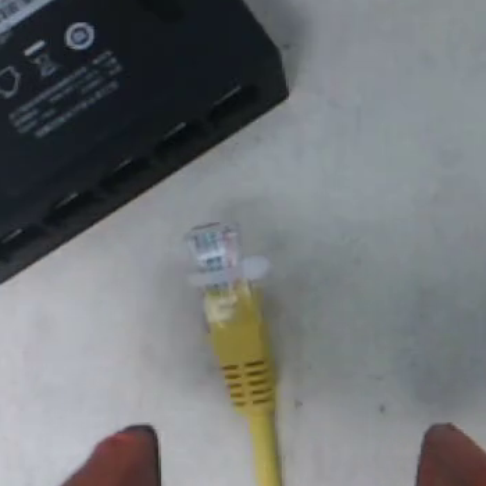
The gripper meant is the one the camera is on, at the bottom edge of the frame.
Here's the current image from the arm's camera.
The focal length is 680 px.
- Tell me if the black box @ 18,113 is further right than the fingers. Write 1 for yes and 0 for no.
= 0
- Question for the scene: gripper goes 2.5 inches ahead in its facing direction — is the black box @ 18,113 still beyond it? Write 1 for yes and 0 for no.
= 0
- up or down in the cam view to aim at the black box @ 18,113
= up
